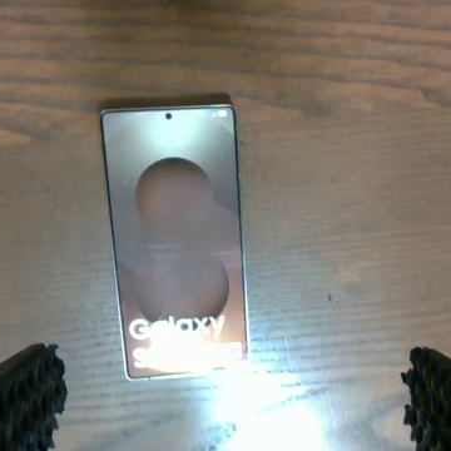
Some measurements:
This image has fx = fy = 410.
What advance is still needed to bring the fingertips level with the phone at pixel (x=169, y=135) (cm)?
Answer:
15.7 cm
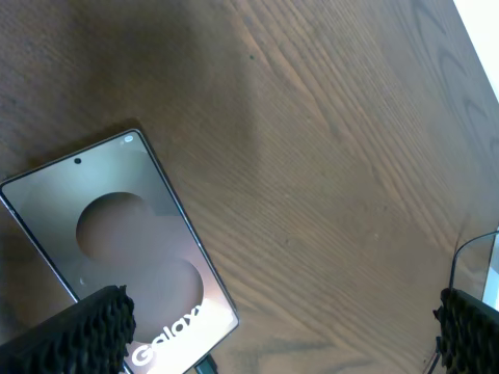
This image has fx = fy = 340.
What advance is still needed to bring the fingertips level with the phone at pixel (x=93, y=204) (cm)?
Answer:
9.8 cm
